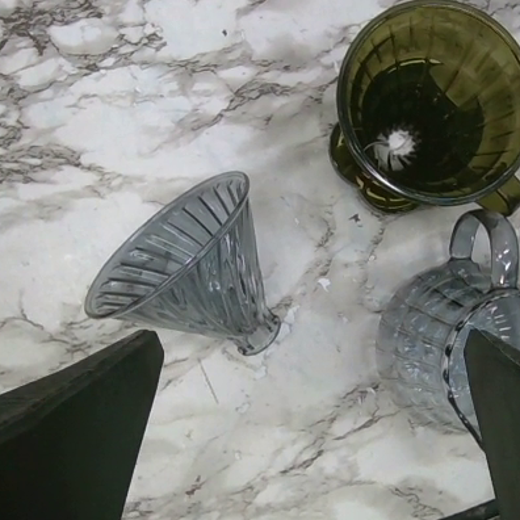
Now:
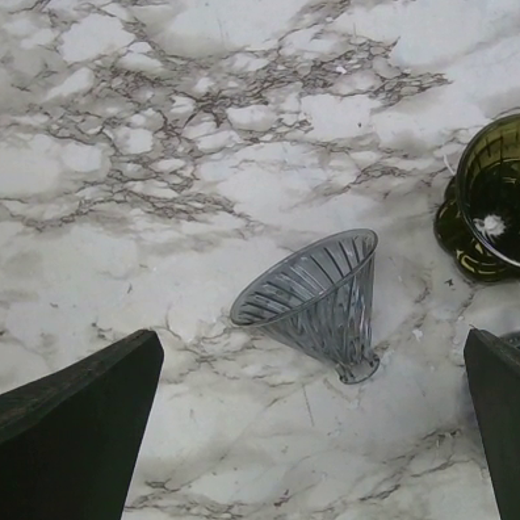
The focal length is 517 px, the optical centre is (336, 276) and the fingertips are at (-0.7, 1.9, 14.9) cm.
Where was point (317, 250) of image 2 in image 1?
[190, 200]
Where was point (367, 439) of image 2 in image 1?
[280, 408]
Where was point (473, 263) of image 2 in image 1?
[380, 191]
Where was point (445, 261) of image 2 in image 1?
[348, 194]
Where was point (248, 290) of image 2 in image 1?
[113, 261]
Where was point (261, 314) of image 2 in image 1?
[131, 290]
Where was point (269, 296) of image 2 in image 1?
[141, 265]
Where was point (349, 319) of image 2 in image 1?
[240, 278]
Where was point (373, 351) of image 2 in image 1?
[272, 311]
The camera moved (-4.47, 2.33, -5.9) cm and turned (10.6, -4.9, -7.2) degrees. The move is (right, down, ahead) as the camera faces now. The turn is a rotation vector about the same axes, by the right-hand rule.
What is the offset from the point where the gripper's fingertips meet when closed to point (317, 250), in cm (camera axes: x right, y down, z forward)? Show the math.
Same point in image 1: (190, 200)
Lens distortion: small
With the camera's turn undone = (190, 200) rotated by (-10.6, 4.9, 7.2) degrees = (243, 282)
Shift in x = 243 - 317 = -74 px
Pixels from centre = 243 - 336 = -93 px
Depth = (focal length · move right - pixels from centre · move ahead) / shift = (517 · (-4.47) - (-93) · (-5.9)) / (-74) = (-2310.99 - 548.7) / (-74) = -2859.69 / (-74) = 38.6 cm
Right of the camera = (x - centre x) · depth / focal length = (317 - 336) · 38.6 / 517 = -1.4 cm
Down from the camera = (y - centre y) · depth / focal length = (250 - 276) · 38.6 / 517 = -1.9 cm
Offset = (right, down, depth) - fingertips = (-1.4, -1.9, 38.6) - (-0.7, 1.9, 14.9) = (-0.7, -3.8, 23.7) cm
Between the fingers? no
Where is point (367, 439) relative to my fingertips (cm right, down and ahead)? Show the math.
Same point in image 1: (280, 408)
Lens distortion: small
With the camera's turn undone = (280, 408) rotated by (-10.6, 4.9, 7.2) degrees = (299, 509)
Shift in y = 509 - 439 = 70 px
Pixels from centre = 509 - 276 = 233 px
Depth = (focal length · move down - pixels from centre · move ahead) / shift = (517 · 2.33 - 233 · (-5.9)) / 70 = (1204.61 - (-1374.7)) / 70 = 2579.31 / 70 = 36.8 cm
Right of the camera = (x - centre x) · depth / focal length = (367 - 336) · 36.8 / 517 = 2.2 cm
Down from the camera = (y - centre y) · depth / focal length = (439 - 276) · 36.8 / 517 = 11.6 cm
Offset = (right, down, depth) - fingertips = (2.2, 11.6, 36.8) - (-0.7, 1.9, 14.9) = (2.9, 9.7, 21.9) cm
Between the fingers? no
